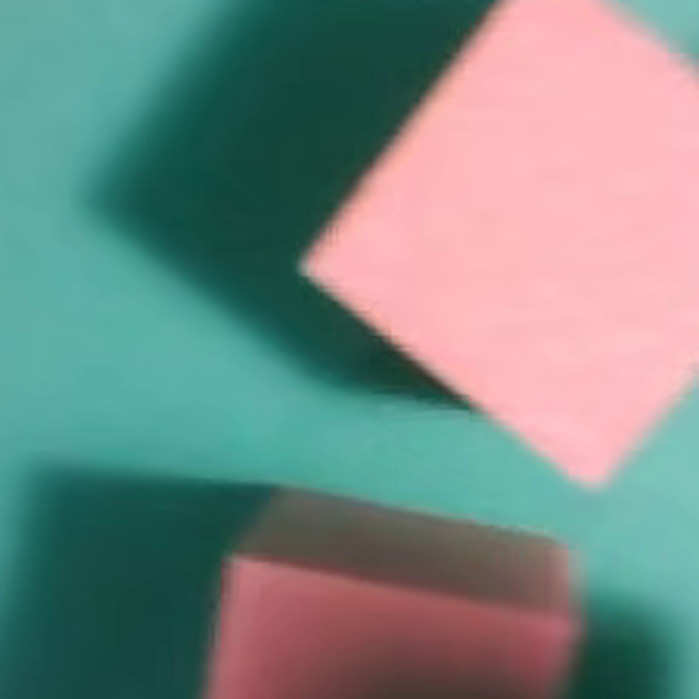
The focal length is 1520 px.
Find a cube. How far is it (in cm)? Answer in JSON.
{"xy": [576, 219], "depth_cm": 12.0}
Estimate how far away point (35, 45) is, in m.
0.147
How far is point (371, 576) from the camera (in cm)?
12.9
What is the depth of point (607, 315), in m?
0.121
